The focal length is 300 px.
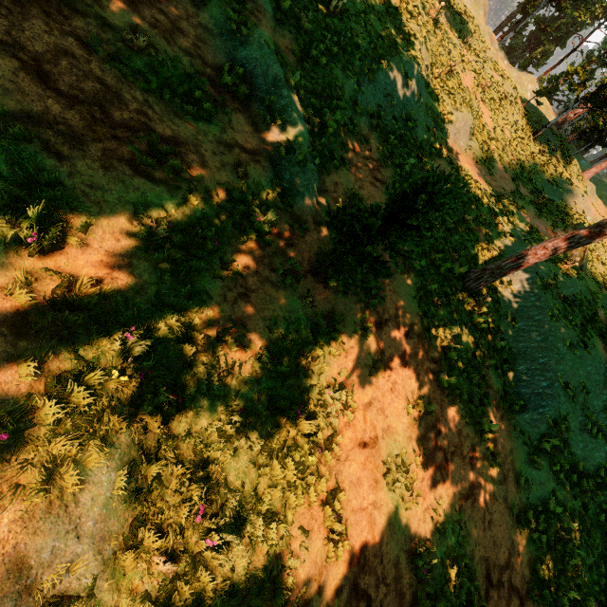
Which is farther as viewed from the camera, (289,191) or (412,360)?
(412,360)

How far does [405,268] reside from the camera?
1027 cm

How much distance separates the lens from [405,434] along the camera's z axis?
7.72 meters

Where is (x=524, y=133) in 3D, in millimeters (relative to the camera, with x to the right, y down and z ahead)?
(18039, -13927, 24828)

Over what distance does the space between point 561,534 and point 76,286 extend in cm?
1480

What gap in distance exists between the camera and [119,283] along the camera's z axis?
4.35 meters

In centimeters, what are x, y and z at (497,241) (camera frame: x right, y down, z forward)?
(950, -304, 1487)

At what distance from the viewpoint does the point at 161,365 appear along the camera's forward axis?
14.6 feet

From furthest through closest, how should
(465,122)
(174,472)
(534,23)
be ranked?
1. (534,23)
2. (465,122)
3. (174,472)

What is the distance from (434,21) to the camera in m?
16.3

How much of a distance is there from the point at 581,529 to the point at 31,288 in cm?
1606

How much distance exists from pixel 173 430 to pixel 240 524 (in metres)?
1.66

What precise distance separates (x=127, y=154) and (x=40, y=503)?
4847 mm

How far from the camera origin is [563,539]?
32.0 feet

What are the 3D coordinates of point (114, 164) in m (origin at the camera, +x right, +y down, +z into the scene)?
(-2.97, -2.18, 4.76)

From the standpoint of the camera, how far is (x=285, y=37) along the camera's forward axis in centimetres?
931

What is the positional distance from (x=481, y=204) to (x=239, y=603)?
17271mm

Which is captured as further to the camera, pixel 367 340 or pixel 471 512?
pixel 471 512

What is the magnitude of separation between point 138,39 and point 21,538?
25.0ft

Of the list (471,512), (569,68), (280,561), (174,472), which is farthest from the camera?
(569,68)

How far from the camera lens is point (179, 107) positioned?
6.05 meters

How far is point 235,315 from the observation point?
5.68m
